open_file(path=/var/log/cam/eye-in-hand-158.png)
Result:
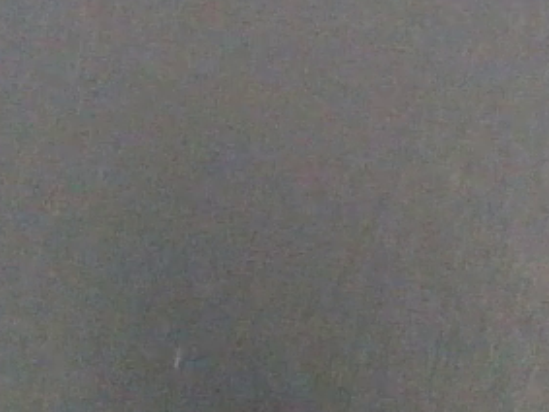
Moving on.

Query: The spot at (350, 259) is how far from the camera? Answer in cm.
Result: 10.6 cm
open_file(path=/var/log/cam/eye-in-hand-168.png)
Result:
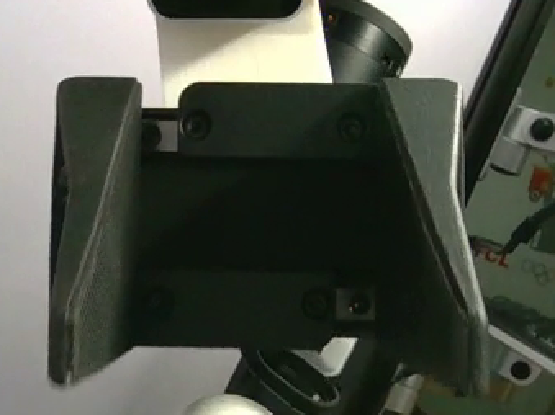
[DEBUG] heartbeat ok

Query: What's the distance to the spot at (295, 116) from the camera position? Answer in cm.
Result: 17.9 cm
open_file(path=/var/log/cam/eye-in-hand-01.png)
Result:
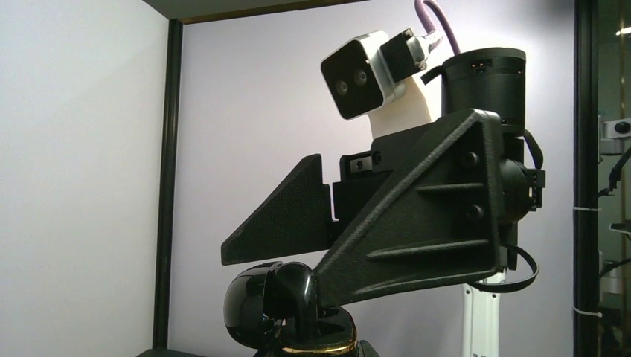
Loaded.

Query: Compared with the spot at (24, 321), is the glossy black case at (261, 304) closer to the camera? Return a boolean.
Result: true
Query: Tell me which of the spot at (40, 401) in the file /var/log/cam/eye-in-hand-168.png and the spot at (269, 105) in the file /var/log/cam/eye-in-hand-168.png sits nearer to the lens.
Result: the spot at (269, 105) in the file /var/log/cam/eye-in-hand-168.png
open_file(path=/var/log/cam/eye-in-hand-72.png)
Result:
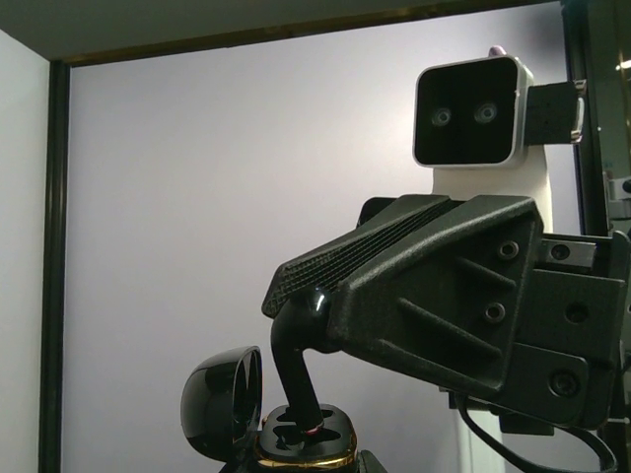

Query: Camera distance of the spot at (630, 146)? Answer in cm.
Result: 234.6 cm
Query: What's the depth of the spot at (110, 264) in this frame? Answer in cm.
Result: 86.2 cm
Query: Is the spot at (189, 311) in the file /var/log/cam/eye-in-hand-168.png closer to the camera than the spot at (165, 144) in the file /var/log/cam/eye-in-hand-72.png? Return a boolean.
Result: true
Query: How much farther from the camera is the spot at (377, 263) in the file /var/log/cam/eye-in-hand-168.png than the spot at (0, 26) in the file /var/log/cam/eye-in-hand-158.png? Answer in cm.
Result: 6.5 cm
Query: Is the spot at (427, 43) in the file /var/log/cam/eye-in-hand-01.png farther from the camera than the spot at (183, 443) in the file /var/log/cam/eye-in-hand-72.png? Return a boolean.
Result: false
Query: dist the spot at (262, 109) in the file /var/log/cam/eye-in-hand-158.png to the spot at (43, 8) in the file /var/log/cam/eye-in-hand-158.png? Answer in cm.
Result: 3.1 cm
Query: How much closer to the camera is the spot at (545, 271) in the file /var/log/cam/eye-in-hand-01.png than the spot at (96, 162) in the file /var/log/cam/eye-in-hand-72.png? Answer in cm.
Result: 21.7 cm
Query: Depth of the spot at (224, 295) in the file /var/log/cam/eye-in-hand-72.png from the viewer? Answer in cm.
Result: 81.7 cm
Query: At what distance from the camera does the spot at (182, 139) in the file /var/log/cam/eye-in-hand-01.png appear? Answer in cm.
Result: 93.5 cm
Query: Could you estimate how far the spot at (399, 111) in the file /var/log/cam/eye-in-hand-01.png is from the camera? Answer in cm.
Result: 19.1 cm
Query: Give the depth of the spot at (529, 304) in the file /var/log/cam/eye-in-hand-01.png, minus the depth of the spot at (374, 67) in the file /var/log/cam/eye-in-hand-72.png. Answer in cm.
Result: -14.3 cm
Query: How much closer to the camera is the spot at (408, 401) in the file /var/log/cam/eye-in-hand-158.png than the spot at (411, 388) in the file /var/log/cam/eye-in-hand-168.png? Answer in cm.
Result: 64.8 cm
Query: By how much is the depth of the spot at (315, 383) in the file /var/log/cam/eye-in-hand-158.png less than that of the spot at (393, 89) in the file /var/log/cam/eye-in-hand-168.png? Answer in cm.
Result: 6.0 cm
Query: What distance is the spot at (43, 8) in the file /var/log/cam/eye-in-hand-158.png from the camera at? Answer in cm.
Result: 11.0 cm
